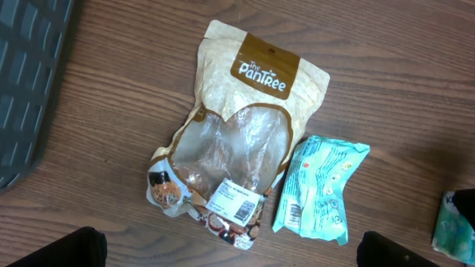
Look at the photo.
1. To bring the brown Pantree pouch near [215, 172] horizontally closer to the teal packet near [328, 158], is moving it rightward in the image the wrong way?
no
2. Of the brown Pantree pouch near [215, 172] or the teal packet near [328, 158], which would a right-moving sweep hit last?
the teal packet
